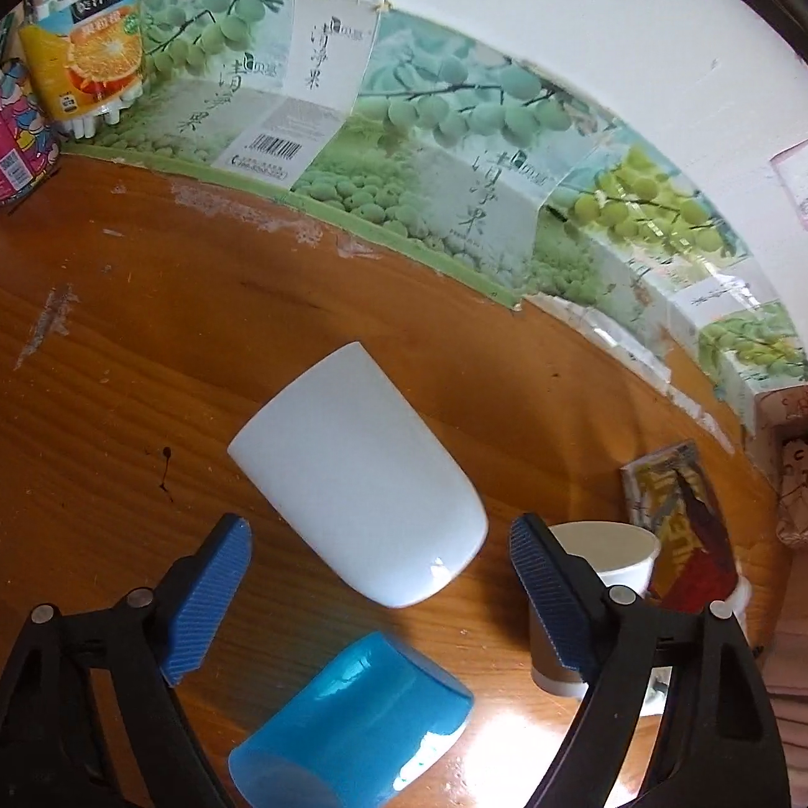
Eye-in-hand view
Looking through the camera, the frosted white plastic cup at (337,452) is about 12.1 cm away.
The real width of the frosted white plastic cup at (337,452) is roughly 5.9 cm.
